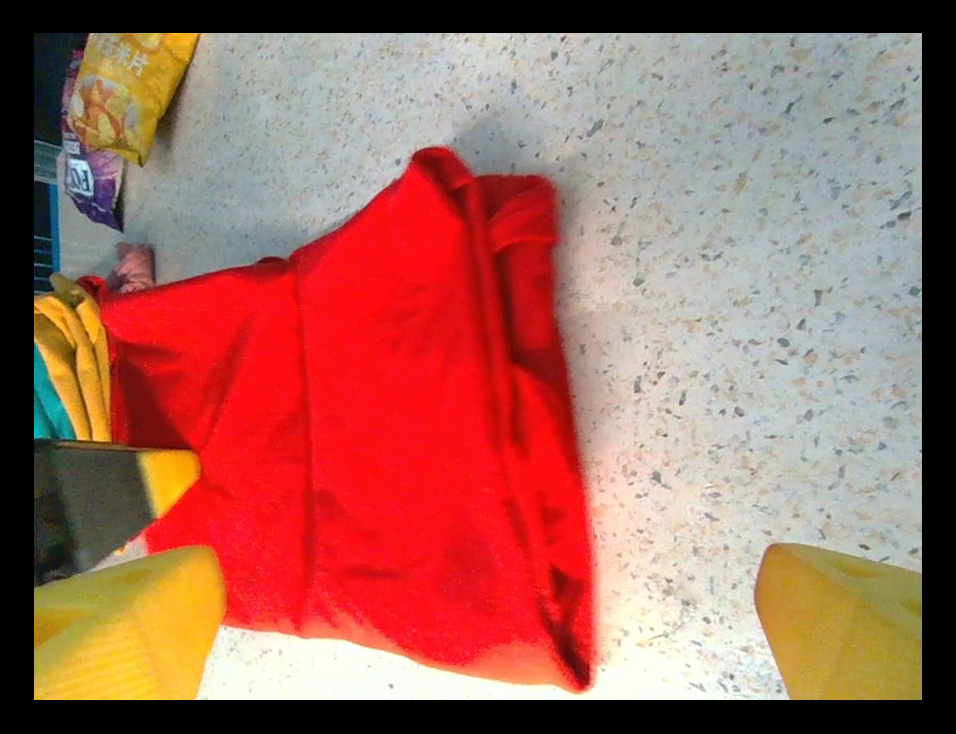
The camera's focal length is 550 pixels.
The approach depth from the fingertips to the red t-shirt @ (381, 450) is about 0.128 meters.
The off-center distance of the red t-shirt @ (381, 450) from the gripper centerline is 0.045 meters to the left.
